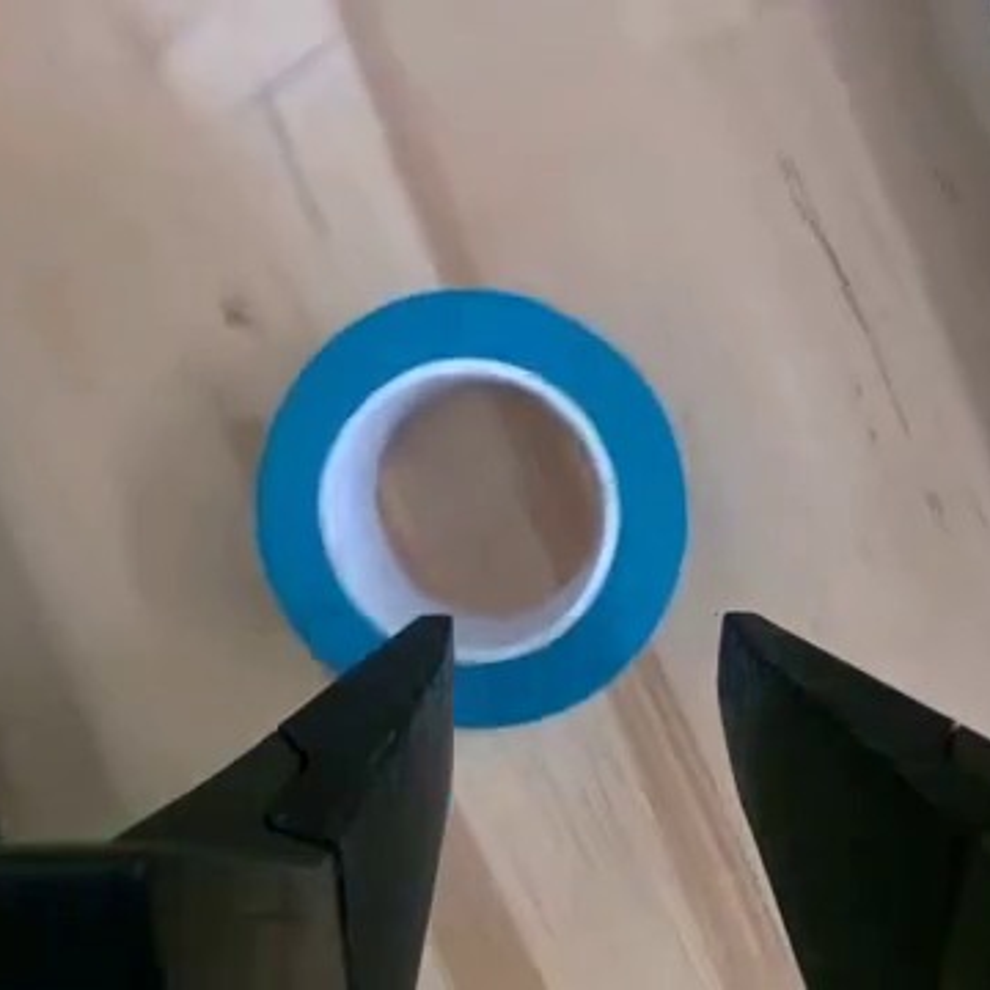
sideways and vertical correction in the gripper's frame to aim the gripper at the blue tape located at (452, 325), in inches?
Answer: The alignment correction needed for the blue tape located at (452, 325) in the gripper frame is 0.7 inches left and 1.4 inches up.
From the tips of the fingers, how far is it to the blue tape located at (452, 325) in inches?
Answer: The Euclidean distance from the gripper fingertips to the blue tape located at (452, 325) is 1.8 inches.
